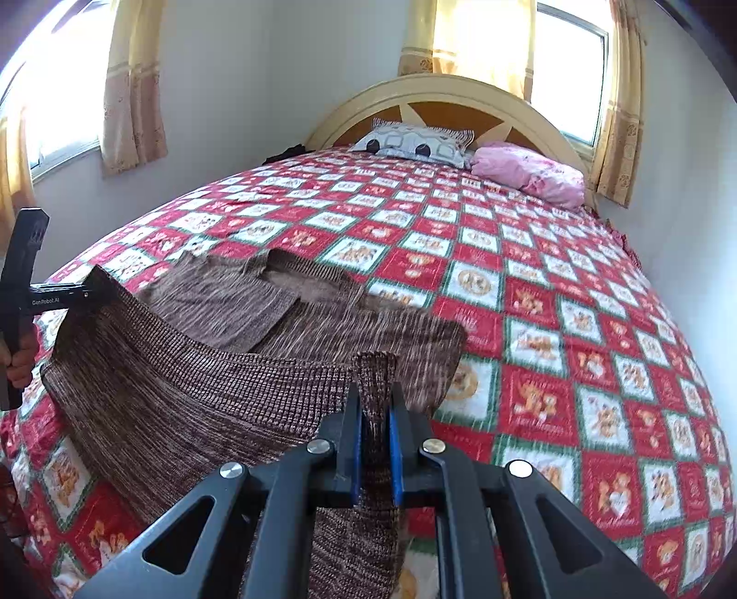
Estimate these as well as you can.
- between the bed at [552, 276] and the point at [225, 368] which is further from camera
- The bed at [552, 276]
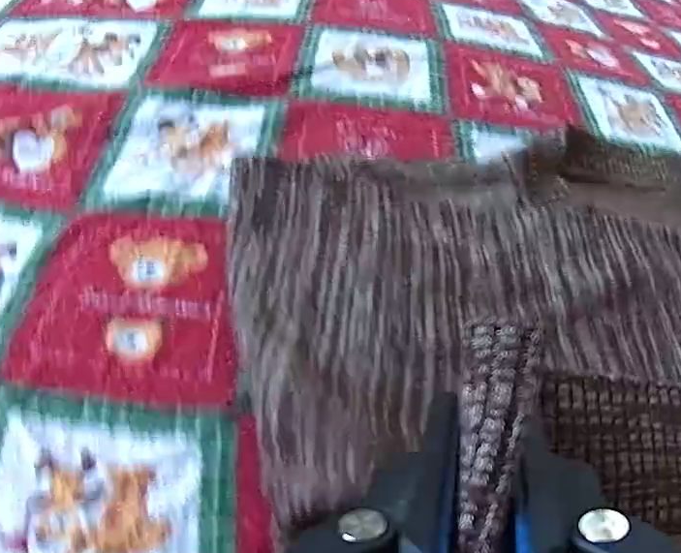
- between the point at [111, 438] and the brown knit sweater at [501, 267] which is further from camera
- The brown knit sweater at [501, 267]
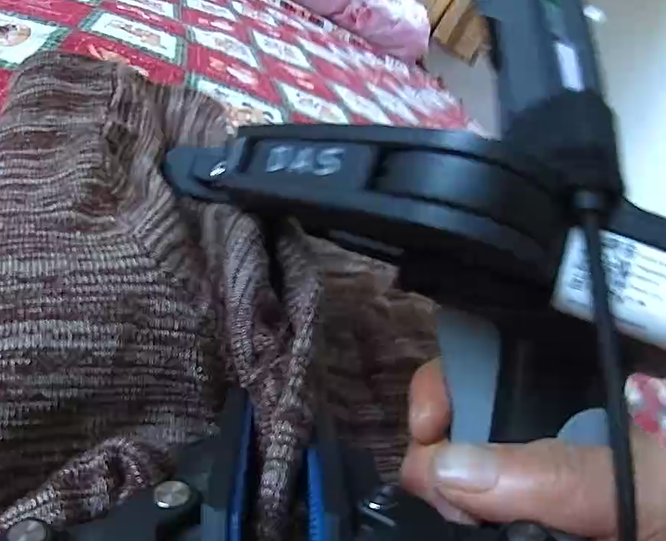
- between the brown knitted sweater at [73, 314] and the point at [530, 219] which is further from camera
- The brown knitted sweater at [73, 314]
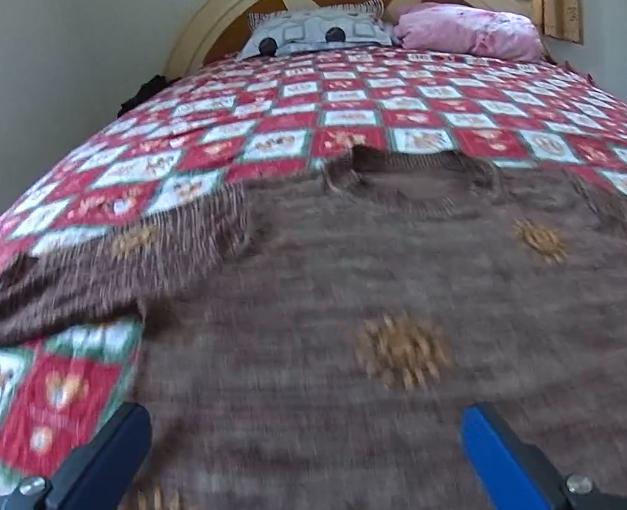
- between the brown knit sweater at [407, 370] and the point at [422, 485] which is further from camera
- The brown knit sweater at [407, 370]
